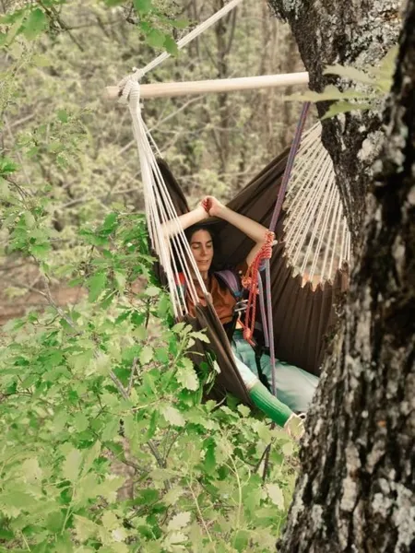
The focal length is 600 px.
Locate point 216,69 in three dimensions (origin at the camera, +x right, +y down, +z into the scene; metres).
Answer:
(0.09, -2.12, 6.12)

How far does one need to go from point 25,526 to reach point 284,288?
134 centimetres

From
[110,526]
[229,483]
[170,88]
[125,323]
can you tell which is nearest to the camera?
[110,526]

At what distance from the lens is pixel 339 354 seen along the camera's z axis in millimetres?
645

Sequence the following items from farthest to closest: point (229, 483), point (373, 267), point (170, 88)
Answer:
1. point (170, 88)
2. point (229, 483)
3. point (373, 267)

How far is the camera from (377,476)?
0.61 metres

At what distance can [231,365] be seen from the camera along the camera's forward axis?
176cm

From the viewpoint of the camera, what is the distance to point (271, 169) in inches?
83.4

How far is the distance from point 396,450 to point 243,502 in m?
0.74

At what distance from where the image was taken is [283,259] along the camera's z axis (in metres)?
2.21

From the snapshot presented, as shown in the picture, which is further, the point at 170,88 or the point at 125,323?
the point at 125,323

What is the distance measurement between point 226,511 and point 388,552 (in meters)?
0.85

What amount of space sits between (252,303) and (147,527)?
1.06 meters

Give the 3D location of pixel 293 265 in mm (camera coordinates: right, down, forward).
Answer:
(319, -39, 2211)

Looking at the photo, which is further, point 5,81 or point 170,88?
point 170,88

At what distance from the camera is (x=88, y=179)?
5098 mm

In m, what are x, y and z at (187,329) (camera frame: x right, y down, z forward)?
(-0.05, 0.13, 1.51)

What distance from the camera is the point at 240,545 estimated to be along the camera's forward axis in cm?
113

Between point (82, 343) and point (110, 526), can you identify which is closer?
point (110, 526)

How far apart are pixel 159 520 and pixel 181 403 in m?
0.30

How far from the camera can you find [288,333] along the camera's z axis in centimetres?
222

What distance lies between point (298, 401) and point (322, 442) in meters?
1.41

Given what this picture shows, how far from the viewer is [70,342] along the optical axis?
162 centimetres
